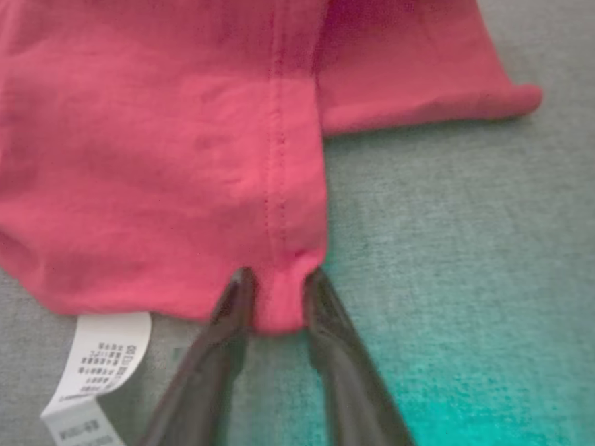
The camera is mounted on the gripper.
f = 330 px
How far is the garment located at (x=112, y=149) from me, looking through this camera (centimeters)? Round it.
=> 10 cm
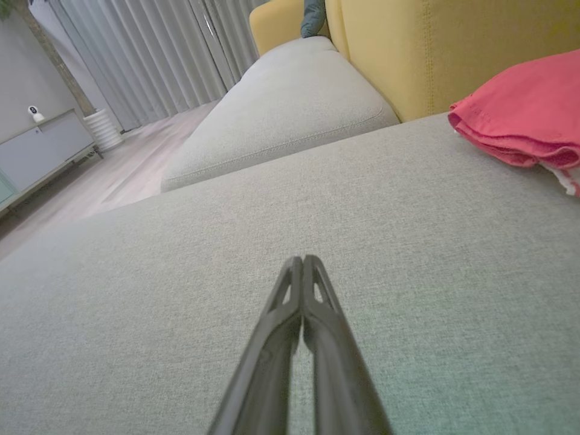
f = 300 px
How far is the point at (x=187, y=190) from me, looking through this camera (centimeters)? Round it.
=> 45 cm
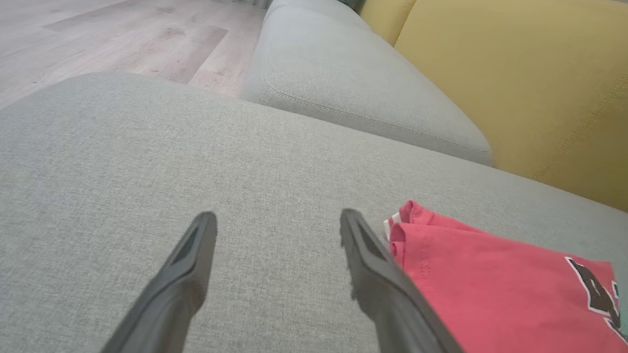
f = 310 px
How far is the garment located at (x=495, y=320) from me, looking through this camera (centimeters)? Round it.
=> 19 cm
